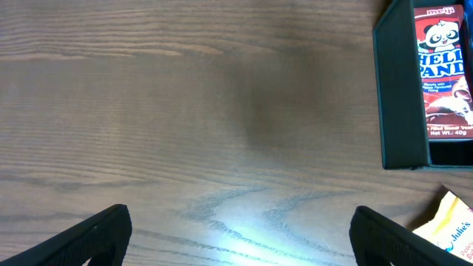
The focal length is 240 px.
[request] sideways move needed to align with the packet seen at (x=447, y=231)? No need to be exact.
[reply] Right: 218 mm.
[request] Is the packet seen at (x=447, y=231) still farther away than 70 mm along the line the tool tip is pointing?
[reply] Yes.
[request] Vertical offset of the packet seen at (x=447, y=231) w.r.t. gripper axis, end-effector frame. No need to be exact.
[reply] Down: 129 mm.
